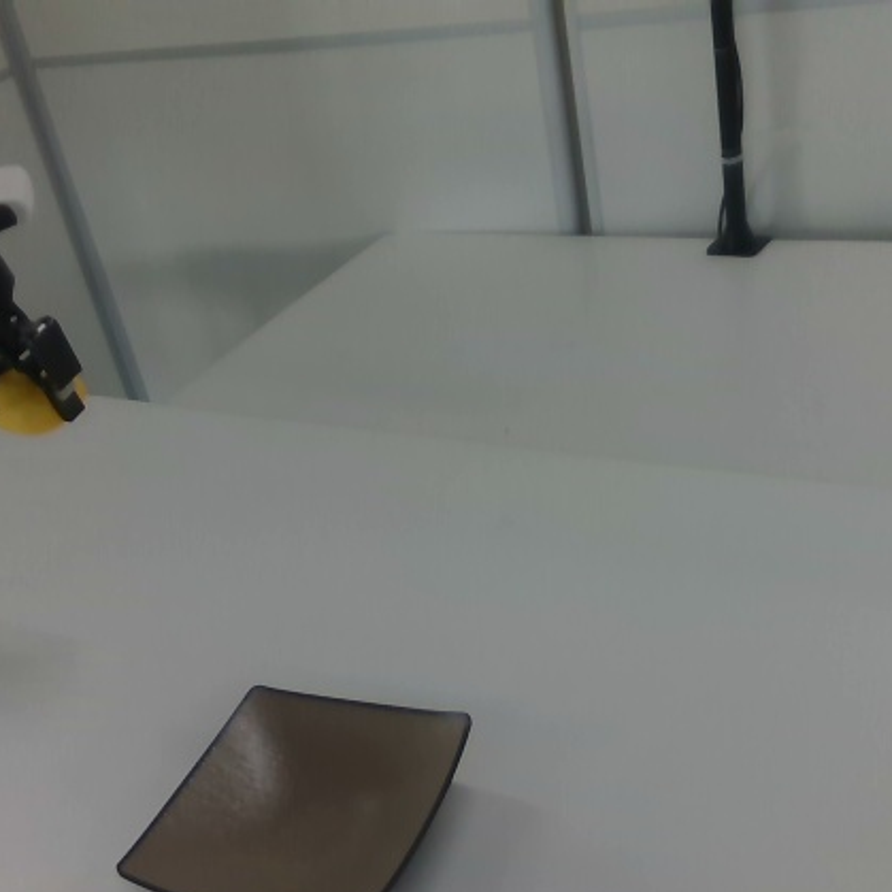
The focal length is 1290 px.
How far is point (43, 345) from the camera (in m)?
1.043
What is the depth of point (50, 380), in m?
1.075
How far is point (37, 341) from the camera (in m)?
1.036
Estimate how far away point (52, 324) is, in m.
1.046
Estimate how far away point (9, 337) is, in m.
1.054
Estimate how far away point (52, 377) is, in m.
1.069
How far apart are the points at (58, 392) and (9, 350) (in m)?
0.054
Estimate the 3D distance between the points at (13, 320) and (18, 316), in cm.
0.5
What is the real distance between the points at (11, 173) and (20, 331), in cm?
12.5
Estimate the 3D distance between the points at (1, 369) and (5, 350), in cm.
7.1
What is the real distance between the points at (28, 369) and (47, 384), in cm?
2.0
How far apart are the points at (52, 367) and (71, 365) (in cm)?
2.5
